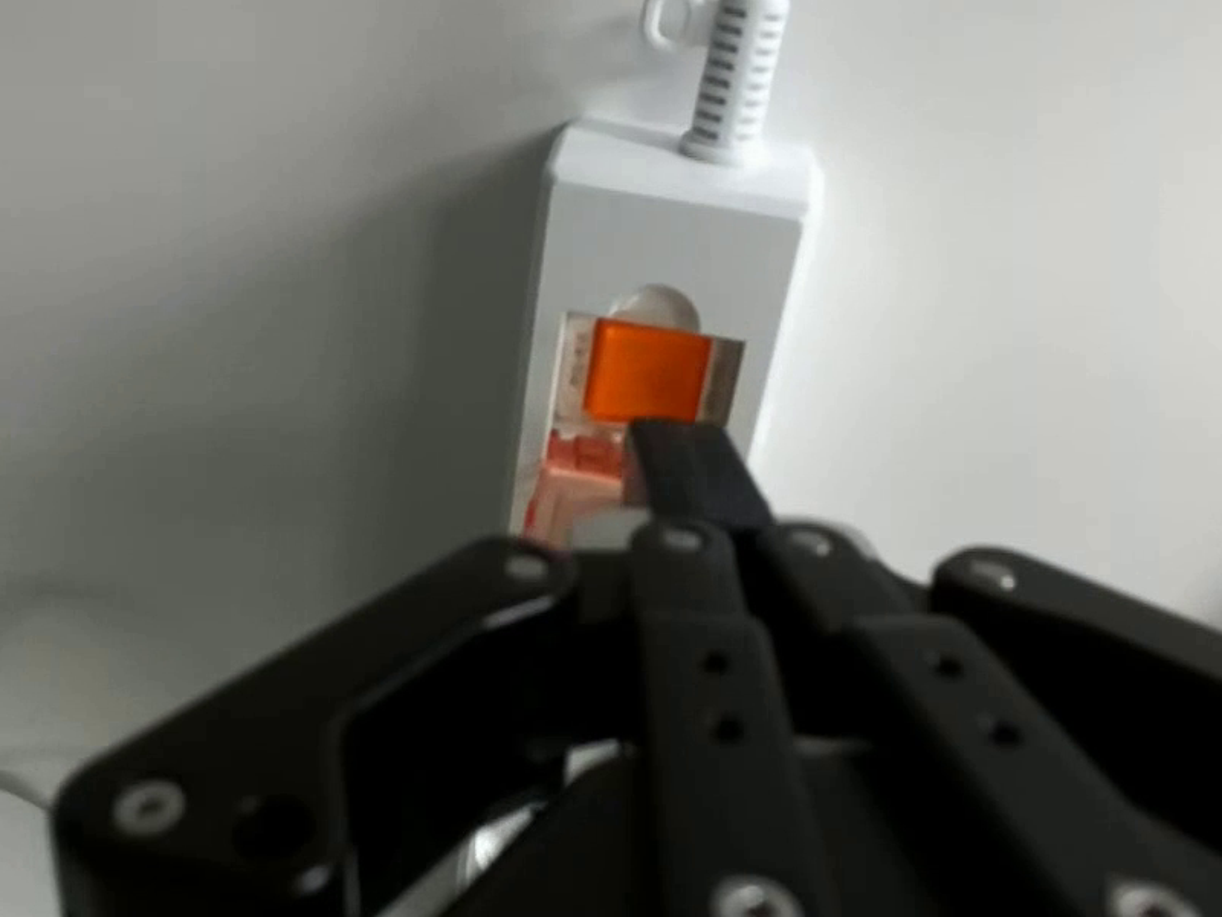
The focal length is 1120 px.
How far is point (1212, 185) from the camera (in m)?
0.211
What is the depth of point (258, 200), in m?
0.256
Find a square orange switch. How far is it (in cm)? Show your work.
Position in the image: (648, 361)
Opposite edges: (589, 367), (705, 386)
Size in the image = √((705 - 589)² + (386 - 367)²) = 118 px
Real size ≈ 2.2 cm
Depth = focal length × real size / size in the image = 1120 × 2.2 / 118 = 20.9 cm
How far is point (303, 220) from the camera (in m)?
0.255
